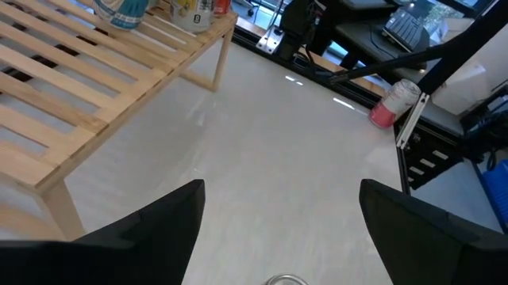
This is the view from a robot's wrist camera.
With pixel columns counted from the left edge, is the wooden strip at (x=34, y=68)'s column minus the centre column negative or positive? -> Negative
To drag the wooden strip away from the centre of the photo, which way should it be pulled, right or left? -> Left
